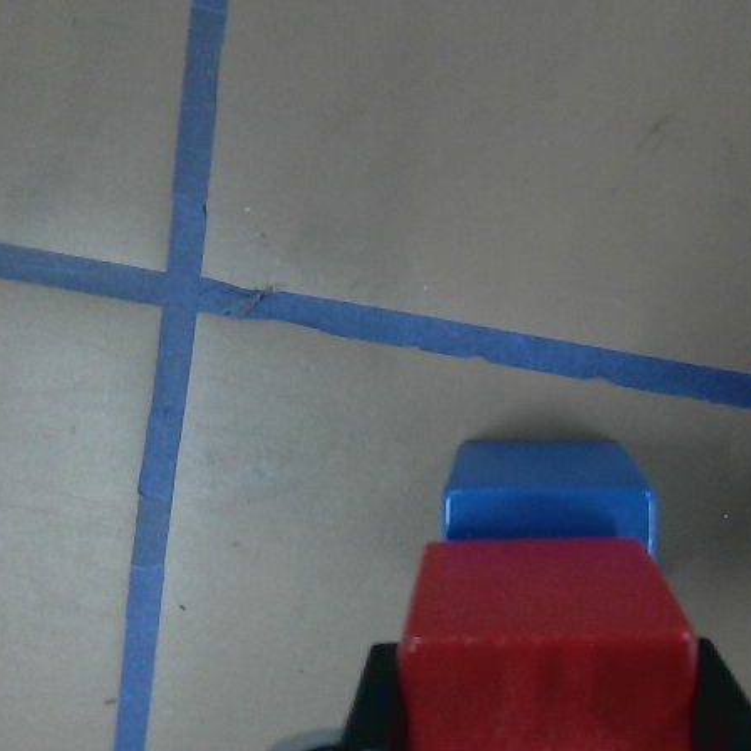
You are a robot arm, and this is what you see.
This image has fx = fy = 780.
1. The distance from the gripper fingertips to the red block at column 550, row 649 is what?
3.6 centimetres, roughly.
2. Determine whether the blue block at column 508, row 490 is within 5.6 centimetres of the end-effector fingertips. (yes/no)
yes
